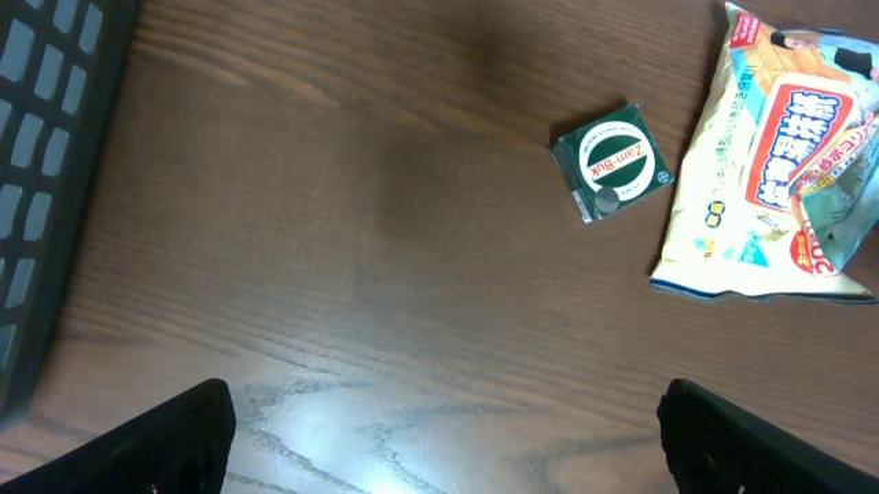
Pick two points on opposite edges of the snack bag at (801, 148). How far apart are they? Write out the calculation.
Real size ≈ 18.0 cm
Endpoints: (762, 295), (832, 34)
Apparent size = sqrt((832 - 762)^2 + (295 - 34)^2) = 270 px
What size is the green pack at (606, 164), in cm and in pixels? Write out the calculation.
Real size ≈ 6.5 cm
Endpoints: (569, 183), (653, 142)
Apparent size = sqrt((653 - 569)^2 + (183 - 142)^2) = 93 px
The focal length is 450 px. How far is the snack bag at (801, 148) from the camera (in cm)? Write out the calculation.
Depth = focal length * real size / apparent size = 450 * 18.0 / 270 = 30.0 cm
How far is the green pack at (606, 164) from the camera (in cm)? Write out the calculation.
Depth = focal length * real size / apparent size = 450 * 6.5 / 93 = 31.5 cm
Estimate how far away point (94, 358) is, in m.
0.279
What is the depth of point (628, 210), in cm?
33.1
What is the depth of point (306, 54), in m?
0.308
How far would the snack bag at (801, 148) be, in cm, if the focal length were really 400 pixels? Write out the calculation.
Depth = focal length * real size / apparent size = 400 * 18.0 / 270 = 26.7 cm
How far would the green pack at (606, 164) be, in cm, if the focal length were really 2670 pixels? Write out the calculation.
Depth = focal length * real size / apparent size = 2670 * 6.5 / 93 = 186.6 cm
